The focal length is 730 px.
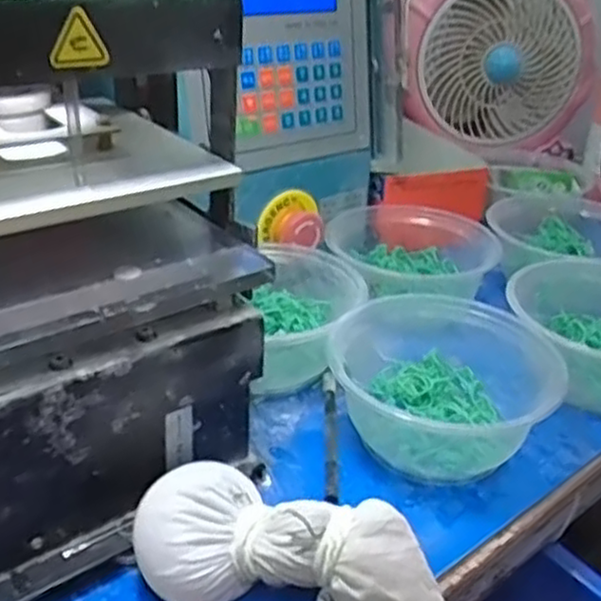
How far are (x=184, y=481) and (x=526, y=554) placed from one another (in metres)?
0.213

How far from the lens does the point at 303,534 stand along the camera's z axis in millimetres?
324

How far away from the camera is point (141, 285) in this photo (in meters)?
0.299

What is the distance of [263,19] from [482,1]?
0.352 meters

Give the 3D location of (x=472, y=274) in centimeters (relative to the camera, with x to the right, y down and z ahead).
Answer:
(13.1, -1.9, 55.1)

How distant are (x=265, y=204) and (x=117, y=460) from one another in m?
0.257

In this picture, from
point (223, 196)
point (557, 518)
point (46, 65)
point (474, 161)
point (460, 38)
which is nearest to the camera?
point (46, 65)

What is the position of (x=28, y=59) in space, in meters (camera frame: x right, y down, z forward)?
(-0.095, -0.084, 0.256)

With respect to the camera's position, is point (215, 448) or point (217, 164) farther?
point (215, 448)

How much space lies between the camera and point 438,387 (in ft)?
1.497

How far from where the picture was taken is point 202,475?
35.0cm

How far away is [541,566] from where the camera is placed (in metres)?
0.470

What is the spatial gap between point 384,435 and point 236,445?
0.274 ft

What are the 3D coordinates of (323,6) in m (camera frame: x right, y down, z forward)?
(0.017, -0.215, 0.526)

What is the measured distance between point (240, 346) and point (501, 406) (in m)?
0.186

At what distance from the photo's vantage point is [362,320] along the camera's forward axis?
472 mm

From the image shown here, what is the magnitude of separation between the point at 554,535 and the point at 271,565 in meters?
0.212

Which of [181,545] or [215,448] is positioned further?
[215,448]

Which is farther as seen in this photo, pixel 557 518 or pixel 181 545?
pixel 557 518

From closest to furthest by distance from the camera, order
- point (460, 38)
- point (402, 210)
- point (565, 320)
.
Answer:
point (565, 320)
point (402, 210)
point (460, 38)

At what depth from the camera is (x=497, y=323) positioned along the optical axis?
0.467 meters

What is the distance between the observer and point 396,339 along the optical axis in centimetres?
51.5

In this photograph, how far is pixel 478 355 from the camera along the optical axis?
0.477 meters
